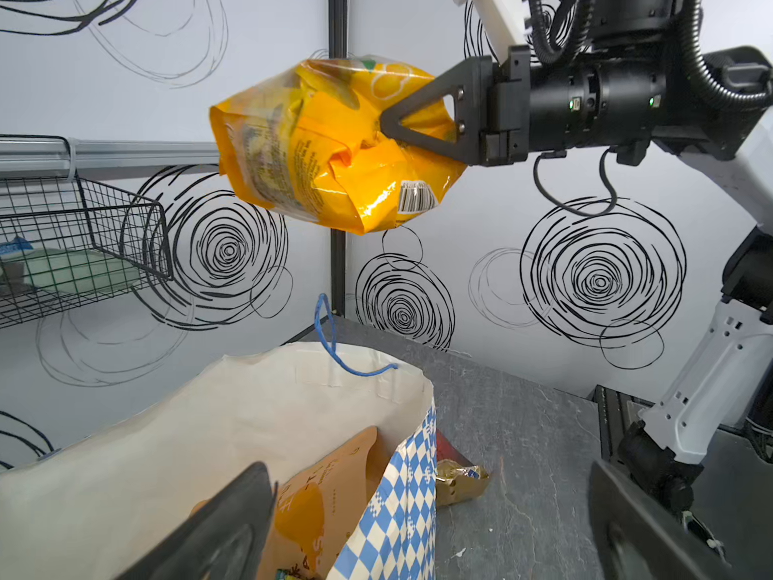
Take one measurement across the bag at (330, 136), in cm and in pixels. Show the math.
Real size ≈ 12.4 cm
Edges: (303, 61), (366, 232)
Size in pixels = sqrt((366 - 303)^2 + (232 - 61)^2) = 182 px
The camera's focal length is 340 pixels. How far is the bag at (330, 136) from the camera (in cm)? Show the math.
Depth = focal length * real size / size in pixels = 340 * 12.4 / 182 = 23.2 cm
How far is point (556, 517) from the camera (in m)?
0.501
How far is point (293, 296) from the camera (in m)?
0.852
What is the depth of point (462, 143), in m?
0.267
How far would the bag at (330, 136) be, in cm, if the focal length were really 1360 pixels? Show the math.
Depth = focal length * real size / size in pixels = 1360 * 12.4 / 182 = 92.7 cm
